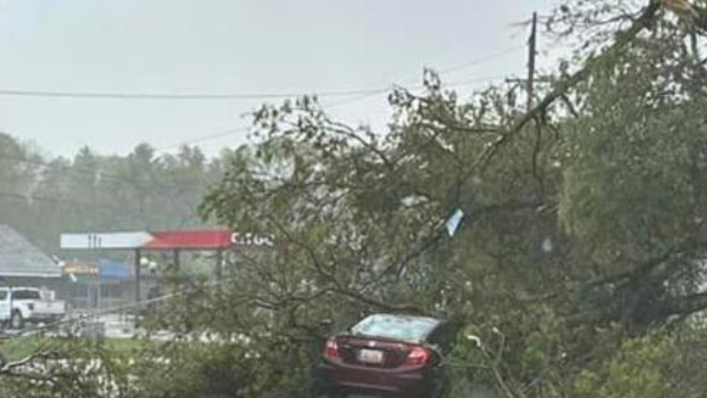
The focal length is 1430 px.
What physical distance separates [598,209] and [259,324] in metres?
5.76

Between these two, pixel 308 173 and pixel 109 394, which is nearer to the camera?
pixel 109 394

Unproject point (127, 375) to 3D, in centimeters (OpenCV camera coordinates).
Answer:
(-303, 237, 1918)

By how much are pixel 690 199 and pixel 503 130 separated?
12.1ft

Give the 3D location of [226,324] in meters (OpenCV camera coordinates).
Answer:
(-1.97, 1.93, 22.19)

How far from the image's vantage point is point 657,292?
20.3m

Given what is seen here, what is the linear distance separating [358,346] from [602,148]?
5051mm

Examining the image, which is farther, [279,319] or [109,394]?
[279,319]

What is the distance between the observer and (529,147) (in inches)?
870

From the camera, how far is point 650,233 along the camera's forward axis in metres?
19.8

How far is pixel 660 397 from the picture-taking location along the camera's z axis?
16066 mm

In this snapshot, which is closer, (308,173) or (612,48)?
(612,48)

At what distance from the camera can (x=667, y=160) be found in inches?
744

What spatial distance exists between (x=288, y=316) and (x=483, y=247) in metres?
3.19

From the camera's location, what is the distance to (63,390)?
18.1m

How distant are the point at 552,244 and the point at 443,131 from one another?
95.9 inches

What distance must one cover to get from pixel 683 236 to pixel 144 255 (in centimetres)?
5690

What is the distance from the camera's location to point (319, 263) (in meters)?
22.2

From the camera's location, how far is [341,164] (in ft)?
75.2

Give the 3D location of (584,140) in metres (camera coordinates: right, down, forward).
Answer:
(3.05, -0.80, 19.49)

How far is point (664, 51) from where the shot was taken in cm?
1937
